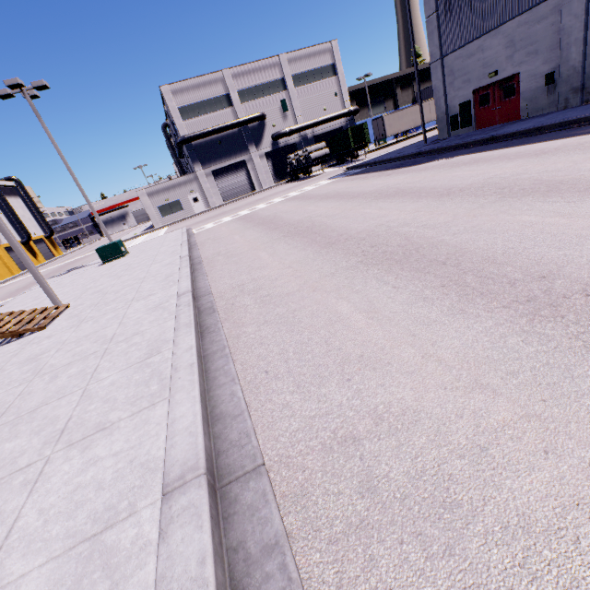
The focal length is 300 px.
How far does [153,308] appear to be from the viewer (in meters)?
6.50

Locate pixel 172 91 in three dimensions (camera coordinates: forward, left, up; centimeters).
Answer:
(3653, 1513, 2517)

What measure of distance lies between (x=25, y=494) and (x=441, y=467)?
350 centimetres

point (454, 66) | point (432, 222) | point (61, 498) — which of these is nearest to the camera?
point (61, 498)

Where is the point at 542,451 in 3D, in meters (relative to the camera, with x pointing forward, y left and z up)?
(1.89, -1.59, -1.00)

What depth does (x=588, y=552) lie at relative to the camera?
144 centimetres

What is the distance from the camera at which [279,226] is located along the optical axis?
12250mm

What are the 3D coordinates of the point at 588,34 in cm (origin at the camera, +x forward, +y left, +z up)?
(1334, -1327, 1177)

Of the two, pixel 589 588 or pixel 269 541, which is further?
pixel 269 541

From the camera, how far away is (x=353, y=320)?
3988 mm

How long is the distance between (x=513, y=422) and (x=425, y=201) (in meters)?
7.54

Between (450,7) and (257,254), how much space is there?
21533 mm

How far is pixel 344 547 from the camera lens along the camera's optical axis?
69.6 inches

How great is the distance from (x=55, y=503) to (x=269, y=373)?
2.13 m

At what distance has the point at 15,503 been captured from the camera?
2.56 metres

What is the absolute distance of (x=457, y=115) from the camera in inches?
805

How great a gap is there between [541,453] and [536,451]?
0.02 m

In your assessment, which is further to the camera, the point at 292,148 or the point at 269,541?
the point at 292,148

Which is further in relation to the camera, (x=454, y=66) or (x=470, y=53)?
(x=454, y=66)

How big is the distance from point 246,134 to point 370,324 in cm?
4363

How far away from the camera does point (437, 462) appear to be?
2029 millimetres

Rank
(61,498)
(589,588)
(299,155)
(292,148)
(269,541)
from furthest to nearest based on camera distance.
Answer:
(292,148), (299,155), (61,498), (269,541), (589,588)

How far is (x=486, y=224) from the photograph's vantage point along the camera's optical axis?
550 cm
